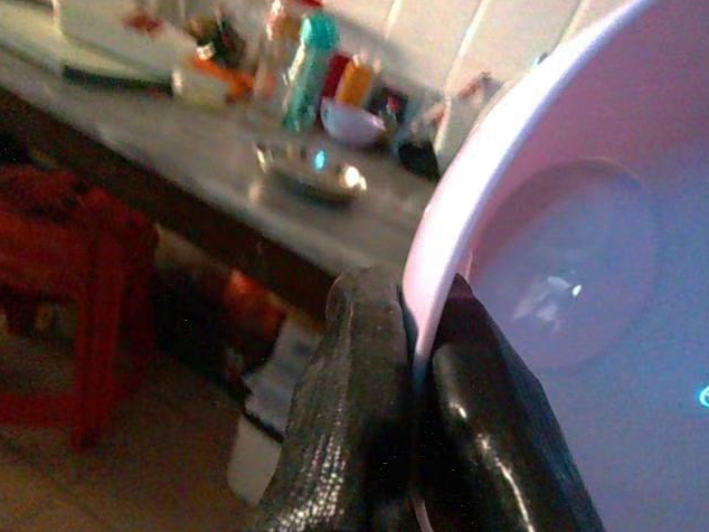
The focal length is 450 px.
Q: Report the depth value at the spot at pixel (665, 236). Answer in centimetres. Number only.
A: 13.3
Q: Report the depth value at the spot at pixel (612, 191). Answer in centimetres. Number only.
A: 12.5
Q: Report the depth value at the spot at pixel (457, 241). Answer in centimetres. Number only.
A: 6.5
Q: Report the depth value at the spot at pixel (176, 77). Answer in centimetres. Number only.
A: 72.0
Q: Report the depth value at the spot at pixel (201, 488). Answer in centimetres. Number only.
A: 93.7
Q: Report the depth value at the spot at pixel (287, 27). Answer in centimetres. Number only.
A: 100.8
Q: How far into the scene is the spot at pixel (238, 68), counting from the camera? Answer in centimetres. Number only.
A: 106.1
